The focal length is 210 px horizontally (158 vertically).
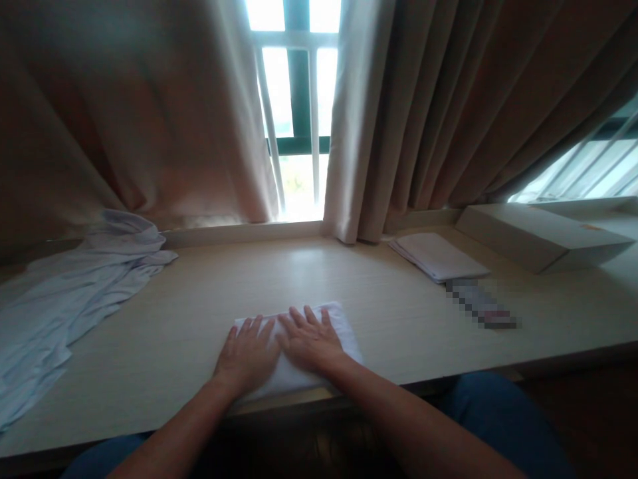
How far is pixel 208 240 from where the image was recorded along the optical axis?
0.77 meters

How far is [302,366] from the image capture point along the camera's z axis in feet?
1.18

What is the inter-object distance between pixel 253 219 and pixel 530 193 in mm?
2095

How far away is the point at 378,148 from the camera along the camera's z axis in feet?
1.78

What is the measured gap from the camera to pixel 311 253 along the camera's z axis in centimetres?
77.9

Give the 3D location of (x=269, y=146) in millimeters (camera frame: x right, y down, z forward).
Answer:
(-156, -387, 659)

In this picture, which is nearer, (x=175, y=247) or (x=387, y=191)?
(x=387, y=191)

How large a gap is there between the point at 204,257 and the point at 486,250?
103.3 centimetres

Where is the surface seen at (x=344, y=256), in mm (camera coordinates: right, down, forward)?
(88, 78, 750)

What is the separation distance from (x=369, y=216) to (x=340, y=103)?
1.282ft

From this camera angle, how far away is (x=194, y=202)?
708 mm

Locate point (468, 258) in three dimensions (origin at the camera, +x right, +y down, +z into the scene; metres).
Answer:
(0.442, 0.076, 0.633)

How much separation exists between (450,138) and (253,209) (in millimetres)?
672

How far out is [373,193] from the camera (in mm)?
621

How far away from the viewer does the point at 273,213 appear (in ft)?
2.54

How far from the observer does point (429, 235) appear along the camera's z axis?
0.75 meters

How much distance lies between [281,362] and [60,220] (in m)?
0.98

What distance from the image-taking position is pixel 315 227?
2.680 feet

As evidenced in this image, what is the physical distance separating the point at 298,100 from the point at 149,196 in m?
0.60
